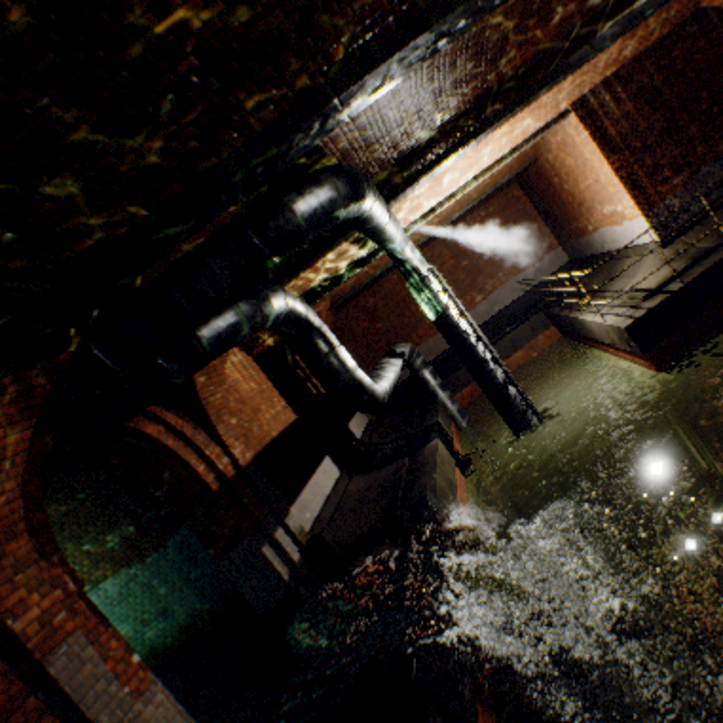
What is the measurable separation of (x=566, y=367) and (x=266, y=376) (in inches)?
470

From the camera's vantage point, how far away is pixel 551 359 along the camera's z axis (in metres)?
21.6

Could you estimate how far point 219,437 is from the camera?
10.1 meters

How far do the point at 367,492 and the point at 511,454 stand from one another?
10687 millimetres

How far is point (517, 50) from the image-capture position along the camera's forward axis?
25.1ft

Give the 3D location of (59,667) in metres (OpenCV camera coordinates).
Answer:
(-2.34, 2.44, 5.33)

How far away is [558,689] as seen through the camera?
921cm

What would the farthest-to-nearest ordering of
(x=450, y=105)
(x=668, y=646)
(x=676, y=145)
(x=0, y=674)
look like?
(x=676, y=145), (x=668, y=646), (x=450, y=105), (x=0, y=674)

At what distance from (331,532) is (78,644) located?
5.09m

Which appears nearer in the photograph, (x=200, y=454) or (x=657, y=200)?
(x=200, y=454)

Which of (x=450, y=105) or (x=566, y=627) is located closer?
(x=450, y=105)

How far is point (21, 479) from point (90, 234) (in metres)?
2.59

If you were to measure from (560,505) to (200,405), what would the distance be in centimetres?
1271

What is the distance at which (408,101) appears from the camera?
7.12 meters

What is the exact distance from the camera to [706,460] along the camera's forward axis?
12.5 m

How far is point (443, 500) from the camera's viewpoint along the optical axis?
10.5 metres

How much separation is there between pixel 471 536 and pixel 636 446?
30.3 ft

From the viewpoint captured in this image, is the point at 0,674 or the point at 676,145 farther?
the point at 676,145

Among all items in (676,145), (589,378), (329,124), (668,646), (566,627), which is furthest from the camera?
(589,378)

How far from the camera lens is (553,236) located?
23.2 m

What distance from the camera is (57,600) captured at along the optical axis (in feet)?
18.7

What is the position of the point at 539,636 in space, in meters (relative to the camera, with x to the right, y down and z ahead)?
(3.19, 4.89, 10.42)

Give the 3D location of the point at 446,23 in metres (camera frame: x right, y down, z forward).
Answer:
(0.64, -2.44, 4.32)
